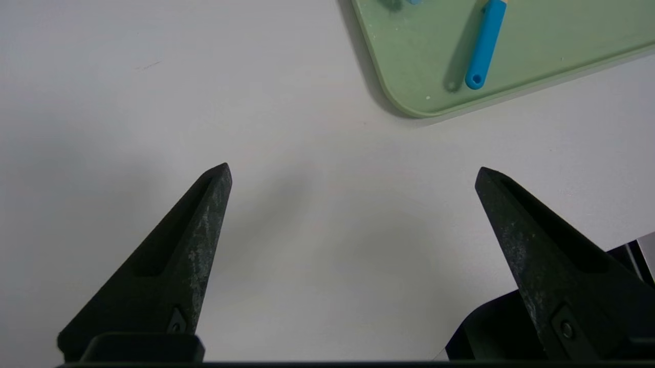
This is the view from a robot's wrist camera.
A straight line from the spoon at pixel column 483, row 44 to the point at column 290, row 160 would be 162 mm long.
From the lens, the spoon at pixel column 483, row 44 is about 235 mm away.
Judging by eye, the point at column 30, row 281 is 203 mm from the camera.
The distance separating the point at column 77, row 238 and the point at column 30, row 281 is roughly 36 mm.
From the viewpoint of this photo, the point at column 77, row 238 is 209 mm away.
The z-distance from the camera to the point at column 290, row 160 is 230 mm.
